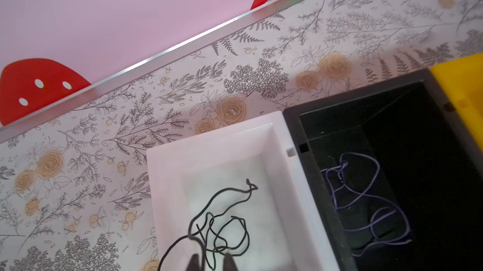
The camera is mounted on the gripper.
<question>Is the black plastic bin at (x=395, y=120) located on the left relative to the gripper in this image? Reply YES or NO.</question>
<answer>NO</answer>
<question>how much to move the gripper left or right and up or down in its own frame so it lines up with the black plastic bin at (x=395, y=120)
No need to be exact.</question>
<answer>Right: 0.17 meters and up: 0.04 meters.</answer>
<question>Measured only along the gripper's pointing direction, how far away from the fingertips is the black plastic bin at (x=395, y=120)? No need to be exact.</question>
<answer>Approx. 0.10 meters.</answer>
